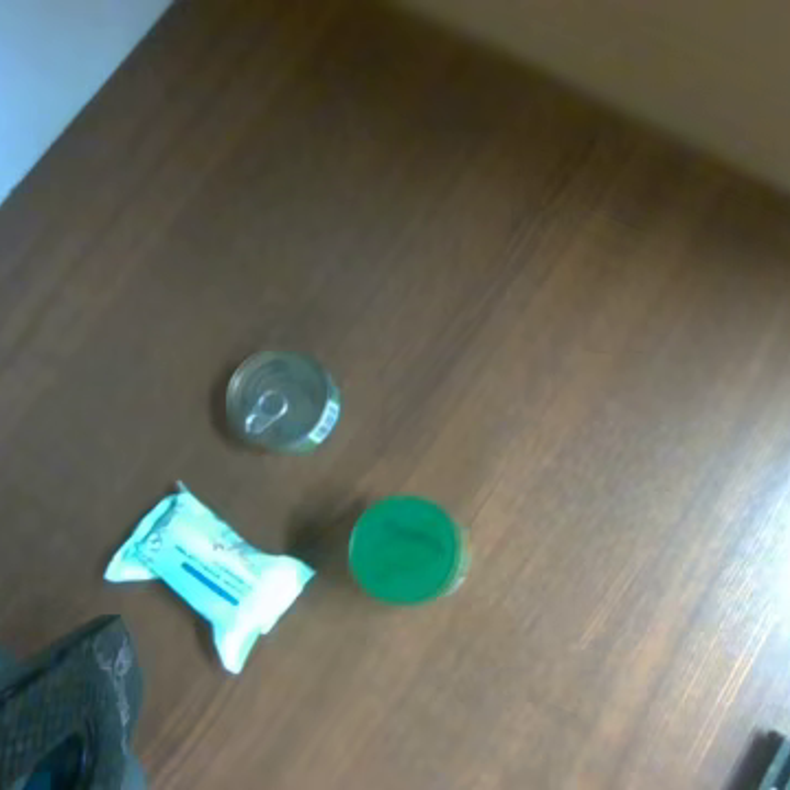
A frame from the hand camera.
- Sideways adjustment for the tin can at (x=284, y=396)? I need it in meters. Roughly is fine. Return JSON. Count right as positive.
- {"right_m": -0.16}
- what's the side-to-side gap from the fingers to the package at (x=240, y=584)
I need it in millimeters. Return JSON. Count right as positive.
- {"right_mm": -177}
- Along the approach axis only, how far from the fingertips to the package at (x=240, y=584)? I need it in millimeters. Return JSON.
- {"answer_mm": 308}
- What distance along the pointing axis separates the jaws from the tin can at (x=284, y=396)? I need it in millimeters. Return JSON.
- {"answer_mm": 395}
